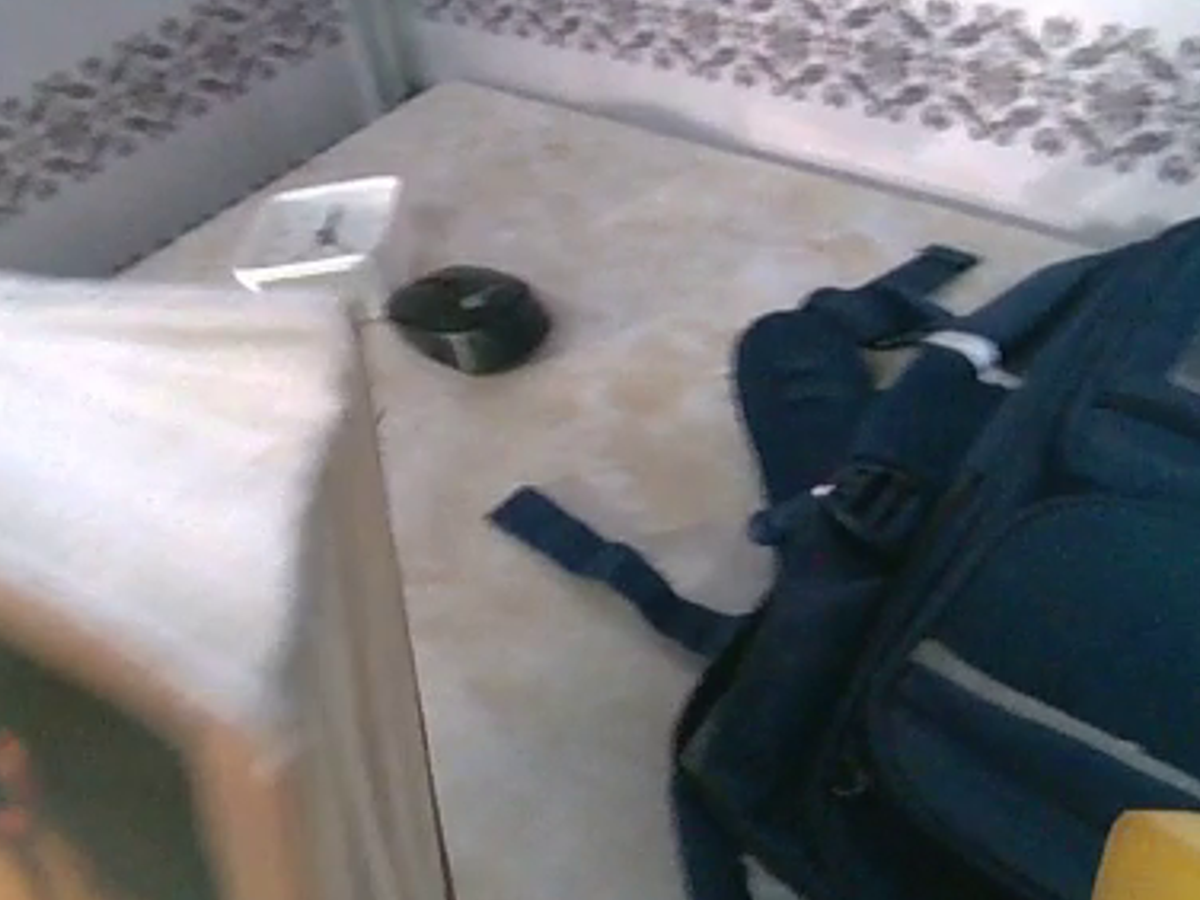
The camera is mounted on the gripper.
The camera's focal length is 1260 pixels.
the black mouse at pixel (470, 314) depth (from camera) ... 613mm
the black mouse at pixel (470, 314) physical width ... 83mm
